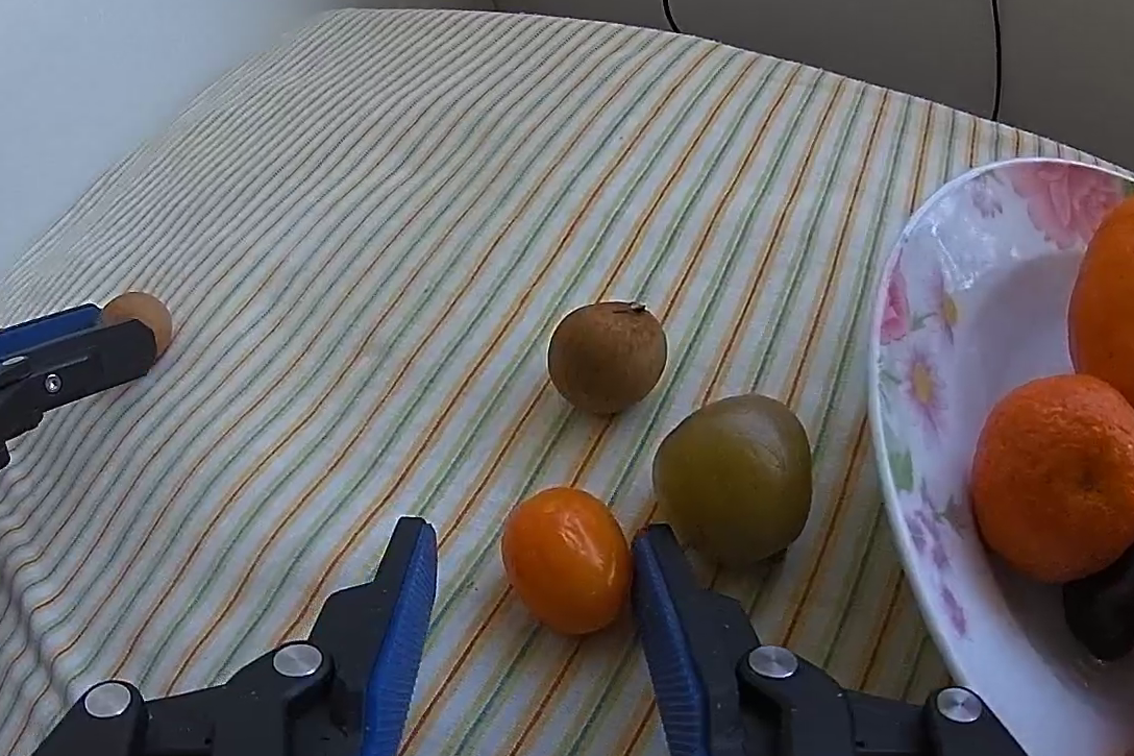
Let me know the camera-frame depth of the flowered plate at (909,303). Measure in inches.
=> 4.6 in.
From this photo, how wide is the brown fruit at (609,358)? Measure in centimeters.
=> 2.7 cm.
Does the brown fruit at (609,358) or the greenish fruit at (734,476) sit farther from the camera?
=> The brown fruit.
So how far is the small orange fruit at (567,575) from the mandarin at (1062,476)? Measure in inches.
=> 3.6 in.
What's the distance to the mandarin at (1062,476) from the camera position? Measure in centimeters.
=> 7.8 cm.
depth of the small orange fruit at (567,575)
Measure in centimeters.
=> 11.1 cm.
